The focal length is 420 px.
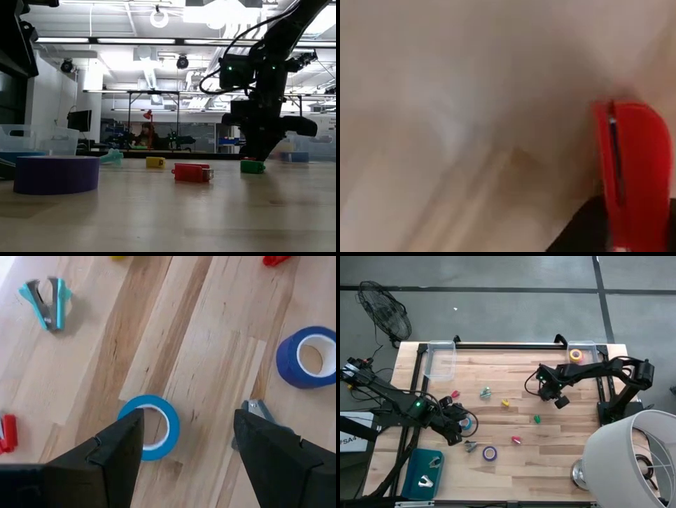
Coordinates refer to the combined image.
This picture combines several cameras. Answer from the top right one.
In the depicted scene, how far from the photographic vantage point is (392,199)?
112 millimetres

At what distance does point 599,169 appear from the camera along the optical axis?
10.7 centimetres

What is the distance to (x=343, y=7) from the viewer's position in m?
0.10

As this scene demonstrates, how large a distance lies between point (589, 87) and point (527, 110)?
0.66 inches

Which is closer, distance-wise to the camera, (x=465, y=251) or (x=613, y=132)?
(x=613, y=132)

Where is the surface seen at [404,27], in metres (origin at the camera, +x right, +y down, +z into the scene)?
(-0.023, -0.022, 0.103)

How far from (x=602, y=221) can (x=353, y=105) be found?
0.06 metres

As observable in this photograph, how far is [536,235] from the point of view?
0.11 meters

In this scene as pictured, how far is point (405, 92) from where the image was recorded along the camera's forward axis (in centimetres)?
10.6

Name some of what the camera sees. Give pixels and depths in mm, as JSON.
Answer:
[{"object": "small red stapler", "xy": [634, 179], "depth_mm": 88}]

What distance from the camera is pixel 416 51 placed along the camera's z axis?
0.341 feet

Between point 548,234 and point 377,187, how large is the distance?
4.5cm

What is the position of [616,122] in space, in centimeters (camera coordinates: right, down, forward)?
(2.4, -0.1, 9.1)

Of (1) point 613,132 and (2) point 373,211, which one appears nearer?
(1) point 613,132

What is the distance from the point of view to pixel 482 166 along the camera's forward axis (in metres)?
0.11

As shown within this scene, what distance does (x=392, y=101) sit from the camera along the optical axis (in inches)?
4.20
